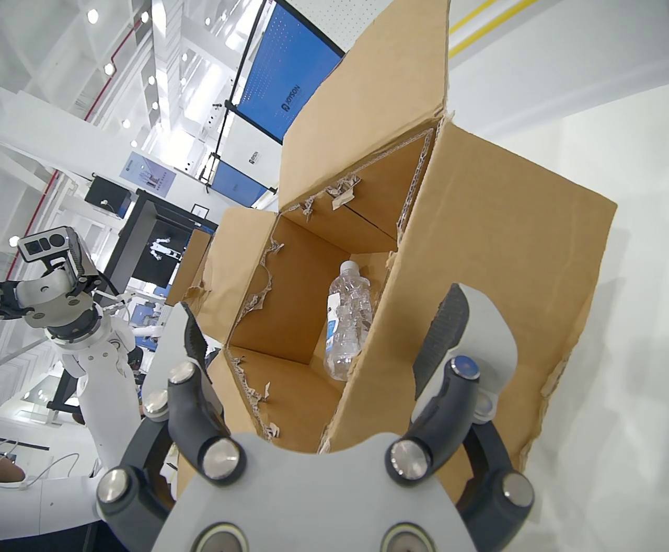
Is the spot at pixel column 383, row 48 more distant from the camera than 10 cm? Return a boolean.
True
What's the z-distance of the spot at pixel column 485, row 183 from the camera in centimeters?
Approx. 14.2 cm
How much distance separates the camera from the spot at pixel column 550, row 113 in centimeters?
Approx. 84.2 cm
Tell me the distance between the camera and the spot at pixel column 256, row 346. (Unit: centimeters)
Approx. 41.0 cm
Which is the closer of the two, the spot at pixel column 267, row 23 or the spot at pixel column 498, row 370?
The spot at pixel column 498, row 370
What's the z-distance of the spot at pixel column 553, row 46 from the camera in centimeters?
Approx. 93.0 cm
